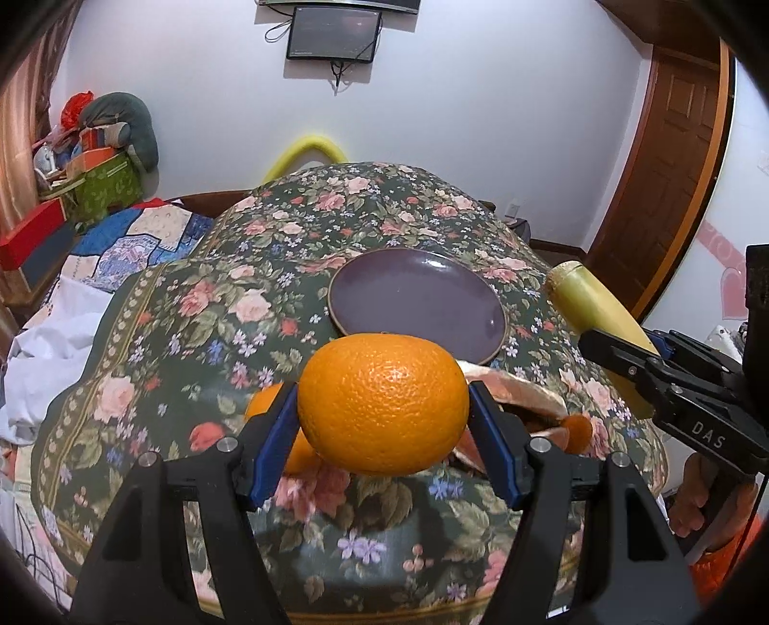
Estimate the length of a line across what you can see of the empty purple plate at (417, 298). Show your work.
Physical size ≈ 19.8 cm
Edges: (331, 281), (506, 319)
Size in the image = √((506 - 331)² + (319 - 281)²) = 179 px
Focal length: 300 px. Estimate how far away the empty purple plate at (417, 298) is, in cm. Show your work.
Depth = focal length · physical size / size in the image = 300 · 19.8 / 179 = 33.2 cm
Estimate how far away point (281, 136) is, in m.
1.208
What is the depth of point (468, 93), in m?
1.183
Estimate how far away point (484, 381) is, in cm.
21.6
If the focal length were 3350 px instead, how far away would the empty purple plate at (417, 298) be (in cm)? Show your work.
Depth = focal length · physical size / size in the image = 3350 · 19.8 / 179 = 370.6 cm
